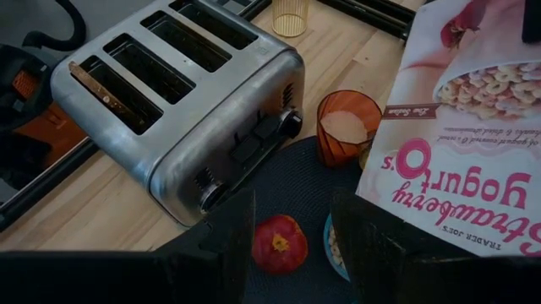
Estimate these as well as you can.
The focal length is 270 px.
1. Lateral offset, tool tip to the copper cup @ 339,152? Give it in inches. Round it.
Around 3in right.
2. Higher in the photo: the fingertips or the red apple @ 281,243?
In the photo, the fingertips appear higher than the red apple @ 281,243.
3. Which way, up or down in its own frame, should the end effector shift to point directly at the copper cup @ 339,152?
It's down.
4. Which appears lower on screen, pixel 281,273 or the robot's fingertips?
In the image, pixel 281,273 appears lower than the robot's fingertips.
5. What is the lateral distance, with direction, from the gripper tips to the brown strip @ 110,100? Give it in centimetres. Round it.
I'd say 19cm left.
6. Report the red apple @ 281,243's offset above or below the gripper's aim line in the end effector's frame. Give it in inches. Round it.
Move 6in down.
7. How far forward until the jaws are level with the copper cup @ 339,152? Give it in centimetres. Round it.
About 26cm, forward only.
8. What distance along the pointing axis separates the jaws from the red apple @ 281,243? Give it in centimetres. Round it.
Close to 18cm.
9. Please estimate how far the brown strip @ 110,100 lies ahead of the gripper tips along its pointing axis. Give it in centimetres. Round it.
That'd be 20cm.
